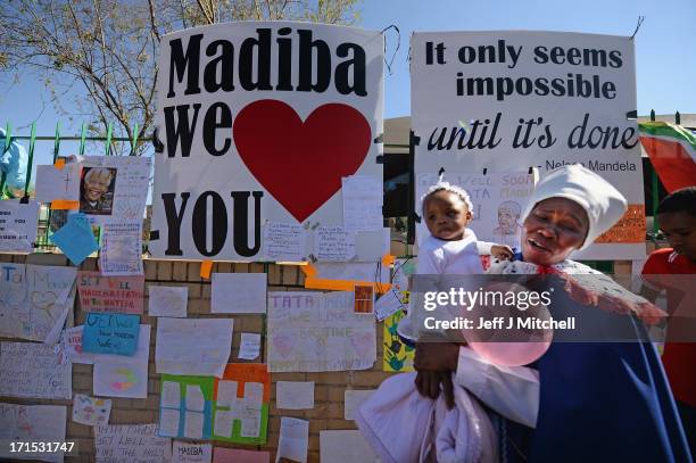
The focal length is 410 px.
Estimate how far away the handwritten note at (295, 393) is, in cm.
296.3
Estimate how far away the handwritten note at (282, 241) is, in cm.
299.6
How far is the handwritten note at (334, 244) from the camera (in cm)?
301.0
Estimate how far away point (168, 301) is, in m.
3.090
